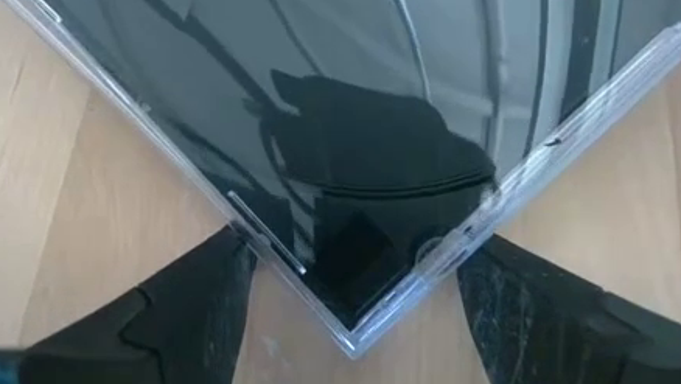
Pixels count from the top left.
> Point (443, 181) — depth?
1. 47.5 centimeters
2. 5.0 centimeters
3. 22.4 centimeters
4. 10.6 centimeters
4
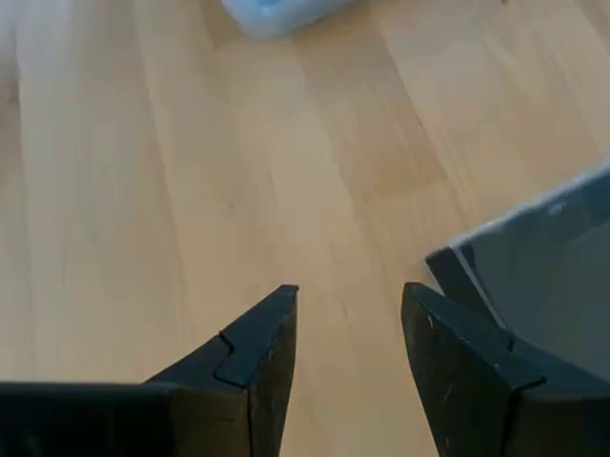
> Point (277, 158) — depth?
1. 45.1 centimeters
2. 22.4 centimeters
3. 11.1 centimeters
2
